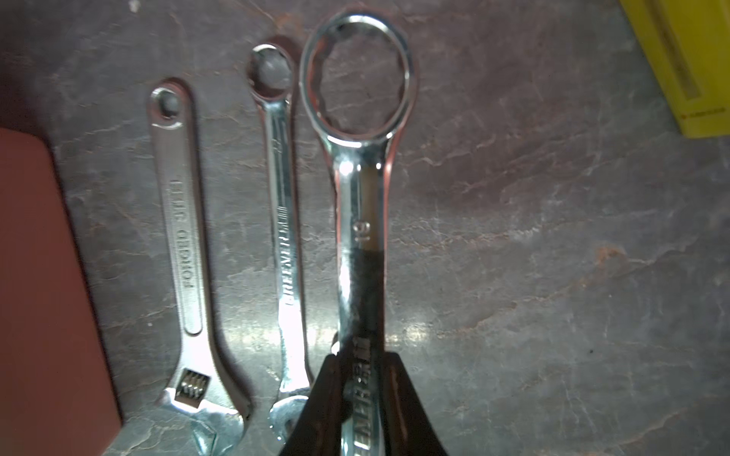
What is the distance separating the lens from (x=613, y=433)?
19.7cm

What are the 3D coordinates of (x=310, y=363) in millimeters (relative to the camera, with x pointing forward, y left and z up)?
(192, 38, -97)

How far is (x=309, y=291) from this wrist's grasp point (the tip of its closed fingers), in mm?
98

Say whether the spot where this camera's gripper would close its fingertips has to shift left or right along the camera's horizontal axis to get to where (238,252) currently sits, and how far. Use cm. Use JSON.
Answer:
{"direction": "left", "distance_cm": 8.7}

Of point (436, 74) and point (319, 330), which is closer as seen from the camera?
point (436, 74)

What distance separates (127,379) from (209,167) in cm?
16.8

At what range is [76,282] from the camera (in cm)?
18.3

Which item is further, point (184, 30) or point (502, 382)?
point (502, 382)

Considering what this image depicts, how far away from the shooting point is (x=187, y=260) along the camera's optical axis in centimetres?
17.6

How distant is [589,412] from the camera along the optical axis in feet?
0.640

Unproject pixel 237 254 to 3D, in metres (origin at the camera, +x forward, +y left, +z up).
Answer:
(0.183, 0.088, -0.020)

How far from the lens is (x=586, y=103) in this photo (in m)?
0.166

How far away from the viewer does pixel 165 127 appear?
16.6 cm

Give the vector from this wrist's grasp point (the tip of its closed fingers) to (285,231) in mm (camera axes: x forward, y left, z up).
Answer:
(83, 52, 46)

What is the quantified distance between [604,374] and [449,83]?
0.753ft

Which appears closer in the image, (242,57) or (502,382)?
(242,57)

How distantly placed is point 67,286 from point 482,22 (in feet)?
1.058

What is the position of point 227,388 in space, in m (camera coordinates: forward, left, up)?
(0.186, 0.096, -0.112)

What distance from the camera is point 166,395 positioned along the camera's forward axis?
18.3cm

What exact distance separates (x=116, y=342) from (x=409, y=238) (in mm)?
231

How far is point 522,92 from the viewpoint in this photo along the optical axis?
6.54 inches

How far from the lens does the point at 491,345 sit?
18.9 centimetres

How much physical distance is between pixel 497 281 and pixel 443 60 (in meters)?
0.145

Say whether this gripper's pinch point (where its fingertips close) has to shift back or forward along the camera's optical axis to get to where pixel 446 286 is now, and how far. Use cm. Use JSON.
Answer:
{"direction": "forward", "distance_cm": 8.9}

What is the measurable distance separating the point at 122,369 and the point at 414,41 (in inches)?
12.04
